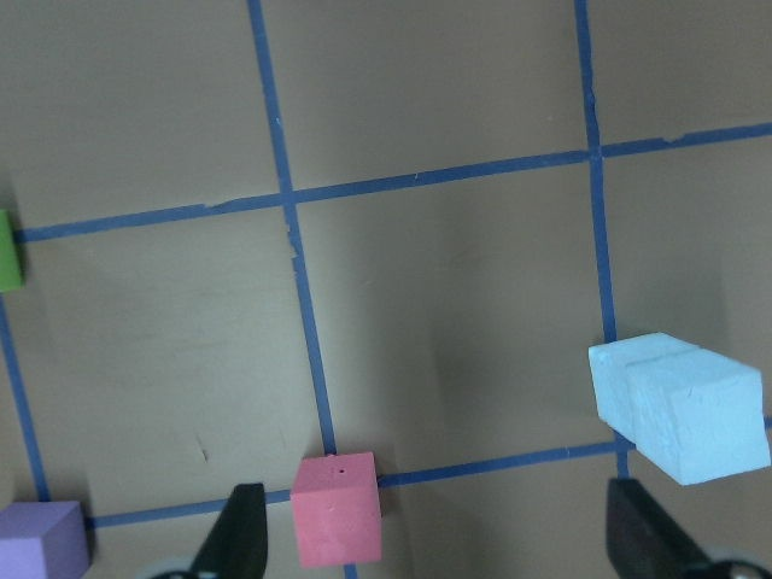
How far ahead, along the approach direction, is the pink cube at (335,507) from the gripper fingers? 25.1 centimetres
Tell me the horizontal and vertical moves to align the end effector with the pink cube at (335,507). left by 5.3 centimetres; down by 13.4 centimetres
